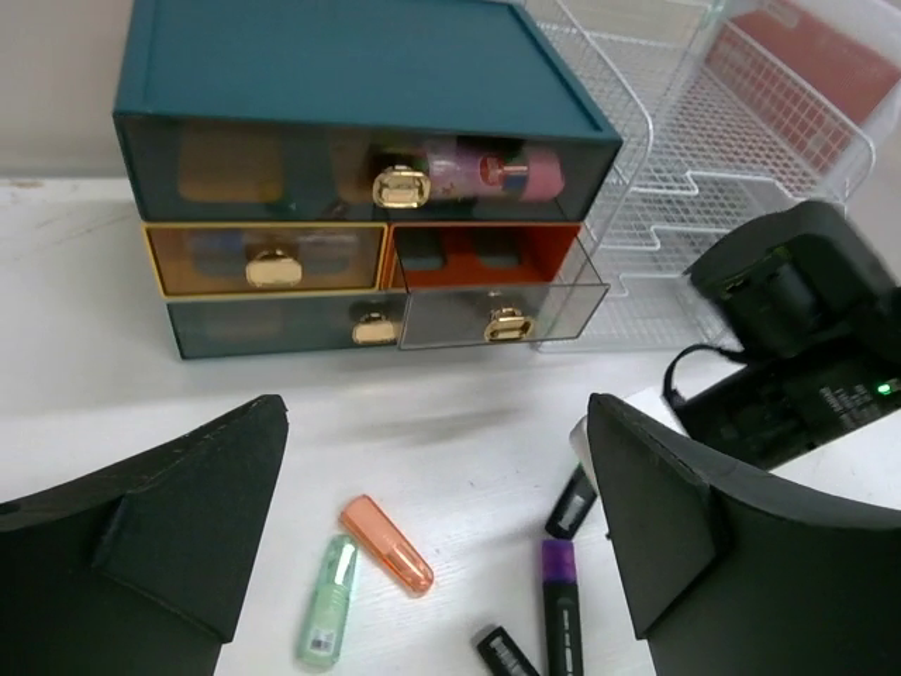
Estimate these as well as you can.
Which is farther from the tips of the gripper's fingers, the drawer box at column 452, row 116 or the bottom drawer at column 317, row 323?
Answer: the bottom drawer
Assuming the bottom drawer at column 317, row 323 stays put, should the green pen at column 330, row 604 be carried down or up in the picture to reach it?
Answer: up
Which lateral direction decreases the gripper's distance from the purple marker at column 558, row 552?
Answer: right
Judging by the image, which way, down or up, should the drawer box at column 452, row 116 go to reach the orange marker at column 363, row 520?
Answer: down
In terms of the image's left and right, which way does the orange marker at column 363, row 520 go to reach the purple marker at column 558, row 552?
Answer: right
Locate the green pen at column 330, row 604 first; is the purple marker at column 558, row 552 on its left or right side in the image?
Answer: right
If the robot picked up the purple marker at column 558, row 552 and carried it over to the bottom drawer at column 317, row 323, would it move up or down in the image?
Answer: up
